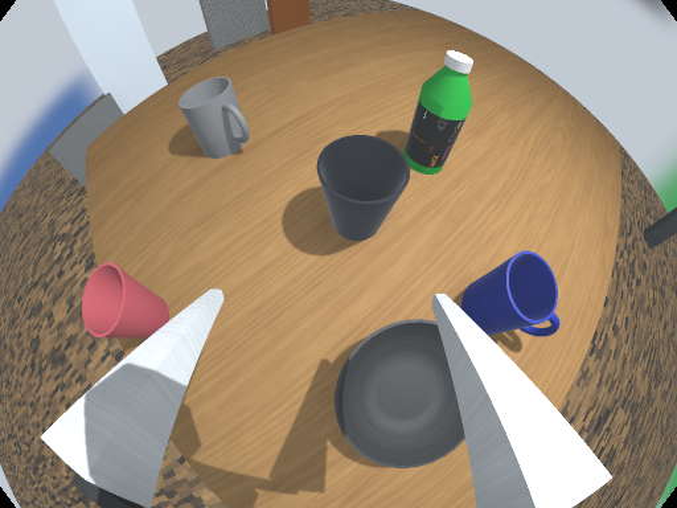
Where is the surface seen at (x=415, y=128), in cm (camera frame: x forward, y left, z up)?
(28.2, -9.6, 15.5)

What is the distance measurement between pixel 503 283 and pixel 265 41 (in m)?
0.805

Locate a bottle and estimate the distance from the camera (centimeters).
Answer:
(439,115), 24.0 centimeters

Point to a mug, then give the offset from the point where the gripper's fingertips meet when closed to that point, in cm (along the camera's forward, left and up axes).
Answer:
(525,291), offset (10.2, -21.2, -1.9)

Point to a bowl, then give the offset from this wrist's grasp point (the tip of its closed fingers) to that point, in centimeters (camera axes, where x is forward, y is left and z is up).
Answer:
[399, 397], offset (10.0, -6.9, -12.2)

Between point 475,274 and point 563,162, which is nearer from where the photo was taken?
point 475,274

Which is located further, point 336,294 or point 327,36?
point 327,36

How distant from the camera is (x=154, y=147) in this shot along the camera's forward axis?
36.6cm

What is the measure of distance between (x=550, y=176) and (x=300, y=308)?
19.41 inches

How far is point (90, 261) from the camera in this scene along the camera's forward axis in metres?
1.068

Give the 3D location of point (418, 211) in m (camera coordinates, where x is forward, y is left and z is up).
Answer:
(0.309, -0.101, 0.054)

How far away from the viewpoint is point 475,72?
1.594 feet

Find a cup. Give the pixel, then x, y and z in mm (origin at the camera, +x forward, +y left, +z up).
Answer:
(361, 180), at (281, -26, 83)

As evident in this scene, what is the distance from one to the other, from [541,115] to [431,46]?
14.29 inches

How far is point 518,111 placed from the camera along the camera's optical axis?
1.396 feet

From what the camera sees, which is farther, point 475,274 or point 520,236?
point 520,236

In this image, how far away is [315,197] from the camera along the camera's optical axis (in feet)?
1.033

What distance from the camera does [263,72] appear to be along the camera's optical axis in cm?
45.0

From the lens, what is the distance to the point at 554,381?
0.721ft

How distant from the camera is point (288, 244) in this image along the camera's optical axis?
11.43 inches

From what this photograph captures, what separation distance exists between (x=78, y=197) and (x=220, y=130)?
2.203m
